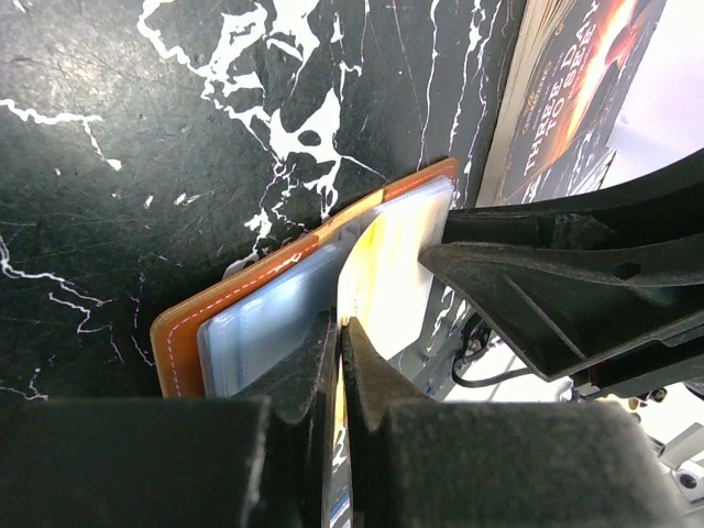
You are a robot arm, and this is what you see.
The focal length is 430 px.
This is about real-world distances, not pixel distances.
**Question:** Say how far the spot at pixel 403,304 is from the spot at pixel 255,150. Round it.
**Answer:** It comes to 12 cm.

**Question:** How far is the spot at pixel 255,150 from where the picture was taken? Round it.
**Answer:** 11 cm or so.

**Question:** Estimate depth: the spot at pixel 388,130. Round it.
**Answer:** 15 cm from the camera.

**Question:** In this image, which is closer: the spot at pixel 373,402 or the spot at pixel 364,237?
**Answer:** The spot at pixel 373,402 is closest.

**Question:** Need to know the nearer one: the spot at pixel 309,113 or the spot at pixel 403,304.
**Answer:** The nearer one is the spot at pixel 309,113.

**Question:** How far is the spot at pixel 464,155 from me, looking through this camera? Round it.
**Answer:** Looks like 22 cm.

